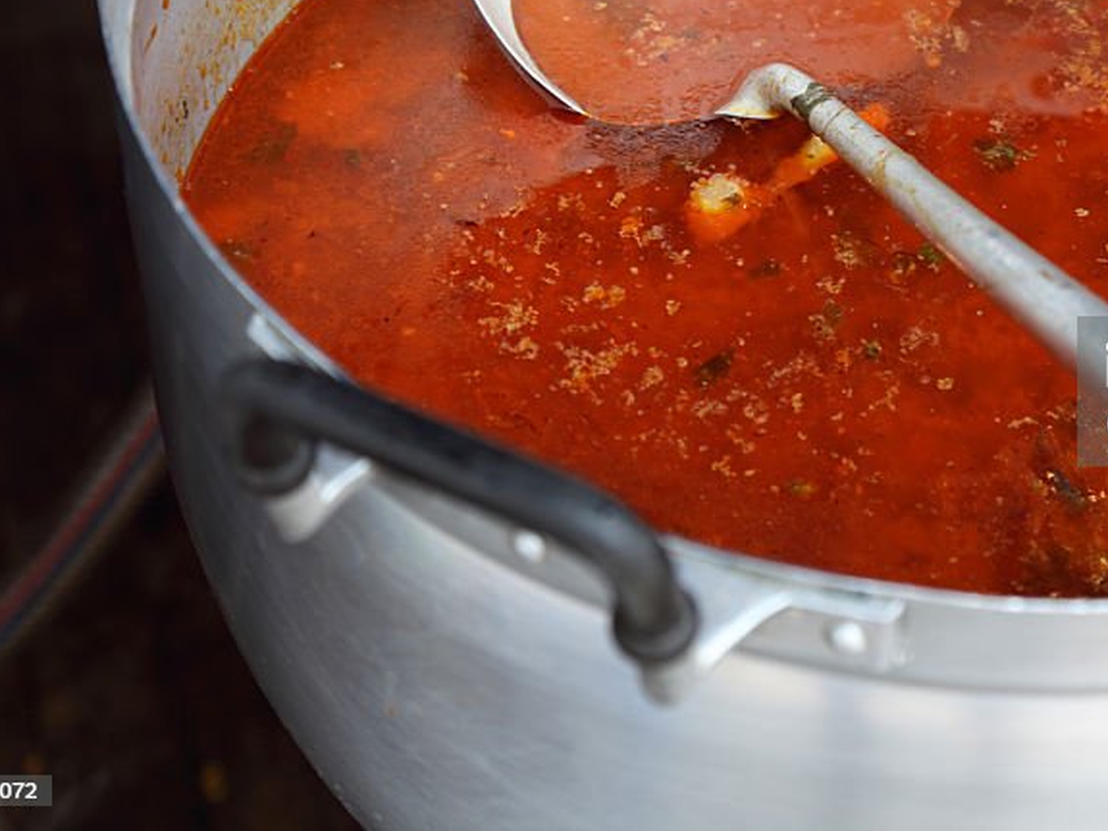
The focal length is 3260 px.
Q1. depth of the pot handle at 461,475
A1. 0.590 metres

